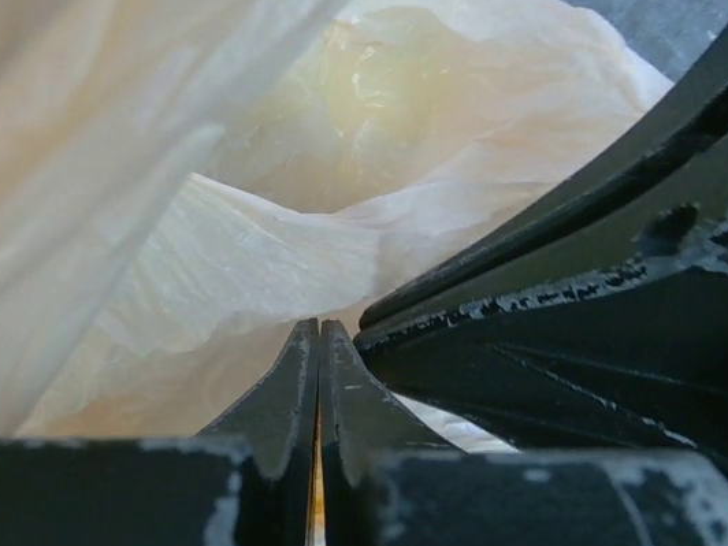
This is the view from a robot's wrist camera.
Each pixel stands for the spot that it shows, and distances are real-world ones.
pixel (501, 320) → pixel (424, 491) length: 83 millimeters
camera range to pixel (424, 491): 32 millimeters
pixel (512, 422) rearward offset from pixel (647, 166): 29 millimeters
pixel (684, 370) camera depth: 106 millimeters
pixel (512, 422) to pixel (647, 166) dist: 59 millimeters
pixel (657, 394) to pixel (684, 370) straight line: 7 millimeters
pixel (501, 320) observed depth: 112 millimeters
